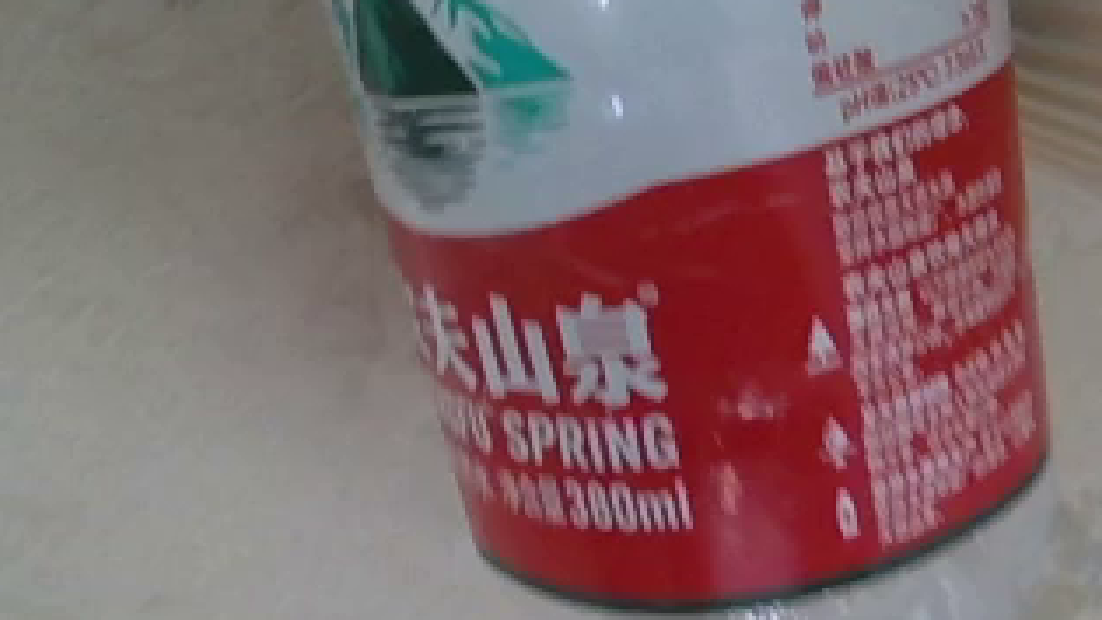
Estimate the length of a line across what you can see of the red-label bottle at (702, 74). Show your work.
Physical span ≈ 5.5 cm
Edges: (358, 107), (1009, 45)
Span in pixels = √((1009 − 358)² + (107 − 45)²) = 654 px
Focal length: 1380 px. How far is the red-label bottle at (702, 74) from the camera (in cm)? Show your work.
Depth = focal length × physical span / span in pixels = 1380 × 5.5 / 654 = 11.6 cm
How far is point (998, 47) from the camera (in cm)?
11.6
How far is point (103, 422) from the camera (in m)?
0.156
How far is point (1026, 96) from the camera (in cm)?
13.5
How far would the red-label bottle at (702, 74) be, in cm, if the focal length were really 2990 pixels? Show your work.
Depth = focal length × physical span / span in pixels = 2990 × 5.5 / 654 = 25.1 cm
